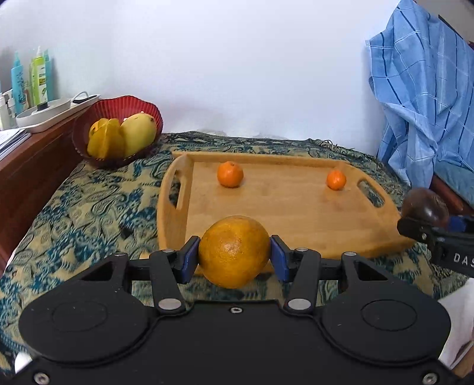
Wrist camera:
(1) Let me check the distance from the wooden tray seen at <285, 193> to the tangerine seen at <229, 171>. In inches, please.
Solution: Roughly 3.8 in in a straight line.
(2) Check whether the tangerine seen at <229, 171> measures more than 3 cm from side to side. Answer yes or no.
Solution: Yes.
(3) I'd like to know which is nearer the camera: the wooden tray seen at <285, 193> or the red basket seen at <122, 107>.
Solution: The wooden tray, by the look of it.
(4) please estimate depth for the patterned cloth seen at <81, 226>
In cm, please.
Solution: That's 25.2 cm.
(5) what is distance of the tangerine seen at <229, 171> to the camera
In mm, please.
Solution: The depth is 335 mm.
